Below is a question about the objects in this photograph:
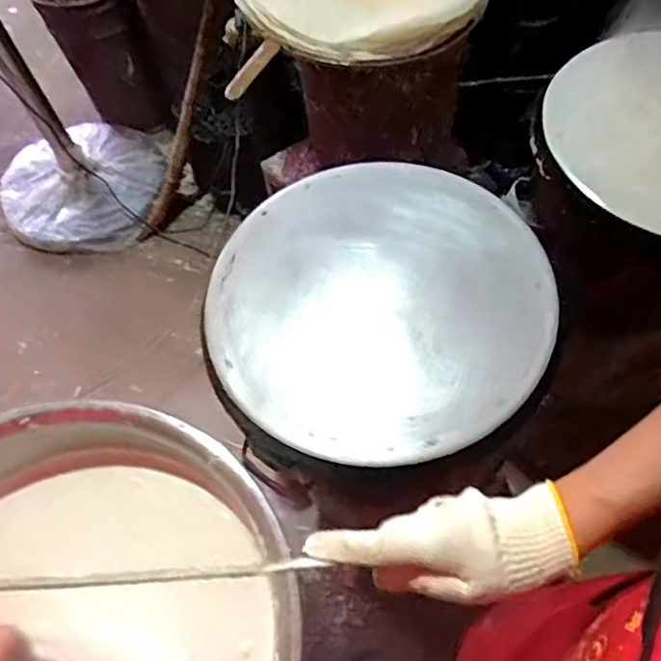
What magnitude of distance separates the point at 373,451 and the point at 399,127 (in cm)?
65.0

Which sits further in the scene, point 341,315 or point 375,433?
point 341,315

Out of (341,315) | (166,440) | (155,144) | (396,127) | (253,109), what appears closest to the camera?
(341,315)

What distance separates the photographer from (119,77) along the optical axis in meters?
1.79

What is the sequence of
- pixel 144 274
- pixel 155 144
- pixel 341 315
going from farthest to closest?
pixel 155 144
pixel 144 274
pixel 341 315

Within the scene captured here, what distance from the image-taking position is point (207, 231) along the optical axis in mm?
1757

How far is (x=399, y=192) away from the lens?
0.71 meters

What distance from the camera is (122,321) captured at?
1657 mm

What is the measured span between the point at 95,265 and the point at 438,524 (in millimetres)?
1532

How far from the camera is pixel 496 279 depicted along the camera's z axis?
2.134 ft

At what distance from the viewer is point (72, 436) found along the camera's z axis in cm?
76.7

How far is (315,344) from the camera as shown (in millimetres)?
649

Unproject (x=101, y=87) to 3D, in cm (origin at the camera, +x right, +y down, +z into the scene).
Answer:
(-67.8, -72.7, 188.4)

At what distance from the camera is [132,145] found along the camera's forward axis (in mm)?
1898

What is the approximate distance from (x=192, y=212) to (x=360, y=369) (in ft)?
4.24

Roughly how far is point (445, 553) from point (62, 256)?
5.314 ft

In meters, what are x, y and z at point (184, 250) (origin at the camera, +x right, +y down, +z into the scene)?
(-0.391, -0.219, 1.703)

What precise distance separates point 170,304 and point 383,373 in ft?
3.81

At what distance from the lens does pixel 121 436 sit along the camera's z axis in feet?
2.51

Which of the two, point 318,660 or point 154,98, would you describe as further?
point 154,98

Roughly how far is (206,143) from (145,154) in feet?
1.32

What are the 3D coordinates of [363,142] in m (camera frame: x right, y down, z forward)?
(0.061, -0.341, 1.106)

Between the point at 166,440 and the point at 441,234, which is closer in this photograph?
the point at 441,234
